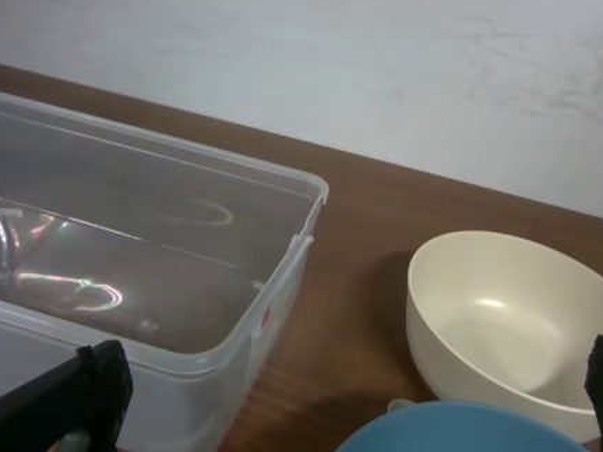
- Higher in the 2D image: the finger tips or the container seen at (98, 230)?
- In the 2D image, the container seen at (98, 230) appears higher than the finger tips.
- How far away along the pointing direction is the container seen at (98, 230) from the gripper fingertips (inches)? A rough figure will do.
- That'd be 11 in.
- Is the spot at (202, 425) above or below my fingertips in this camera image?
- The spot at (202, 425) appears below the fingertips in the camera image.
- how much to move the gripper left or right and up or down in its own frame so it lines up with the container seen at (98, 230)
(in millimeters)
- Go 219 mm left and 117 mm down.
